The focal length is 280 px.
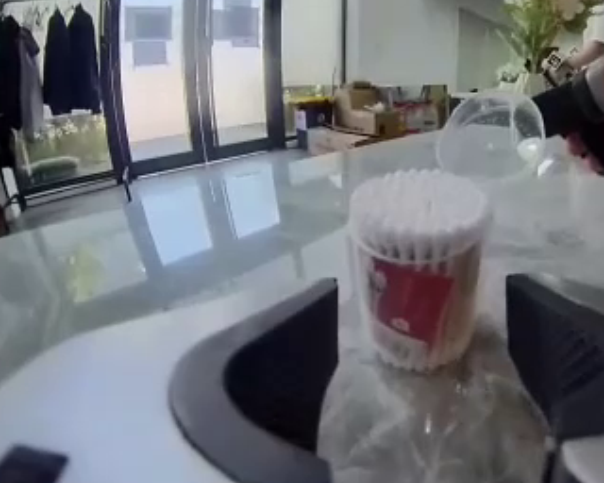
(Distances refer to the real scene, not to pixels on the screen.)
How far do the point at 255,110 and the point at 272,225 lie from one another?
9.283 feet

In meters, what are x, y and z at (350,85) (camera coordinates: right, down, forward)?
(0.443, -1.661, 2.768)

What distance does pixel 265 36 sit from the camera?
8.467 feet

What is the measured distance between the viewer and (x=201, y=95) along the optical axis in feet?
8.696

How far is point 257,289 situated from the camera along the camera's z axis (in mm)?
380

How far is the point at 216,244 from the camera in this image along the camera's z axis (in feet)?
1.625

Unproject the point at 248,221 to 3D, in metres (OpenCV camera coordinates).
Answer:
(-0.099, -0.034, 0.559)

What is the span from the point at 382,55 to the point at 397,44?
34.9cm

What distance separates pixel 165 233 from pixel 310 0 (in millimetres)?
3316

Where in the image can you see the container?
(416, 272)

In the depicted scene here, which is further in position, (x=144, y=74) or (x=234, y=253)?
(x=144, y=74)

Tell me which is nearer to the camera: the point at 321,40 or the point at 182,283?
the point at 182,283

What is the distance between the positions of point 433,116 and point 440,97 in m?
0.369

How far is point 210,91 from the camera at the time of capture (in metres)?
2.667

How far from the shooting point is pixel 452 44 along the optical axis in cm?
349.2

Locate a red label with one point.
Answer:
[404, 308]

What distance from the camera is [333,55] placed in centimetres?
297.7

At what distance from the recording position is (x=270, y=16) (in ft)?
8.092

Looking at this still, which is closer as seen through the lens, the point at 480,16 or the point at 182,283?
the point at 182,283
